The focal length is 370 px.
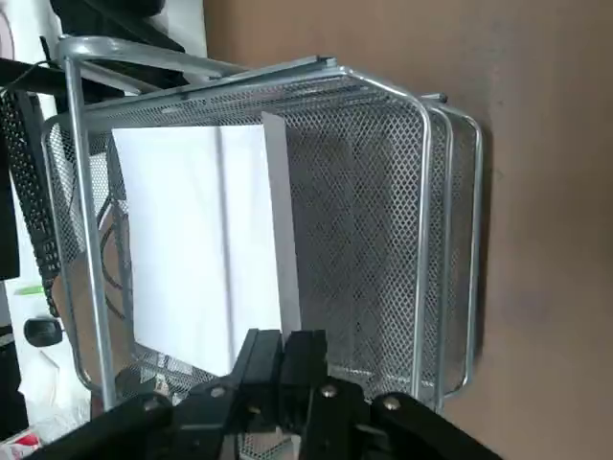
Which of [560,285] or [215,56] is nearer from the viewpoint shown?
[560,285]

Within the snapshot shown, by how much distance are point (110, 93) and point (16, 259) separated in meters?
0.29

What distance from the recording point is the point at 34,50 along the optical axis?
2.196ft

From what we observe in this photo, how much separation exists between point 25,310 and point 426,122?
0.97m

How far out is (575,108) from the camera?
0.985ft

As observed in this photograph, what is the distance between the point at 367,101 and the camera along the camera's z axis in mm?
232

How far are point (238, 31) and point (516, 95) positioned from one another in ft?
1.06

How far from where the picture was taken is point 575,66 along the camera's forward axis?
29.6 cm

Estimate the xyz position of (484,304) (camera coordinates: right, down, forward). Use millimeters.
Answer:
(169, 68, 356)

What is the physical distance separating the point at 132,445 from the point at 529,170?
13.69 inches

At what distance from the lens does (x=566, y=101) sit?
11.89 inches

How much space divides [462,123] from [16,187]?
795mm

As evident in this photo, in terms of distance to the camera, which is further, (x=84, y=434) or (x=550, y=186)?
(x=550, y=186)

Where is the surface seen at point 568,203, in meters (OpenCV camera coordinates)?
(0.220, -0.026, 0.312)

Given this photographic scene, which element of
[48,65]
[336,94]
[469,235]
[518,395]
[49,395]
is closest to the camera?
[336,94]

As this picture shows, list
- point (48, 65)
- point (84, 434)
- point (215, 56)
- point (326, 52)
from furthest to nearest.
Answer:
point (48, 65)
point (215, 56)
point (326, 52)
point (84, 434)

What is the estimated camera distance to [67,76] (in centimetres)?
18.8

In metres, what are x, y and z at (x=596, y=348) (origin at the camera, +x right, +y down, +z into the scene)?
(0.247, 0.099, 0.317)

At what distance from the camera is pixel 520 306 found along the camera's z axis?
34.1 cm

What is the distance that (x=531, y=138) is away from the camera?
1.043ft

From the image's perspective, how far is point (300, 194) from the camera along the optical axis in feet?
0.89

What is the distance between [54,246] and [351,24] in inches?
25.22
